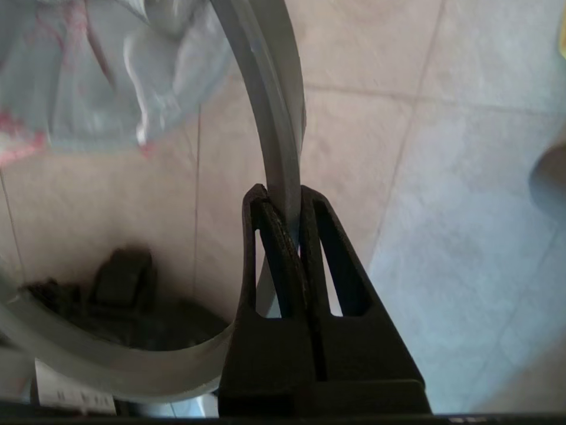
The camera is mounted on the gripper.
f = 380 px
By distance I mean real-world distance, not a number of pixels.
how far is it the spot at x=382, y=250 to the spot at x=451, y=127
Just about 22.9 centimetres.
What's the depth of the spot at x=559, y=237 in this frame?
67.8 centimetres, roughly.
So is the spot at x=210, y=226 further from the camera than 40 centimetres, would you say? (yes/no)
yes
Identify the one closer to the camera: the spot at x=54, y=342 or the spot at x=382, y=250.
The spot at x=54, y=342 is in front.
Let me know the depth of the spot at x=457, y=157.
I'd say 60.1 centimetres.
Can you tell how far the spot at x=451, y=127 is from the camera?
Looks like 57.9 centimetres.
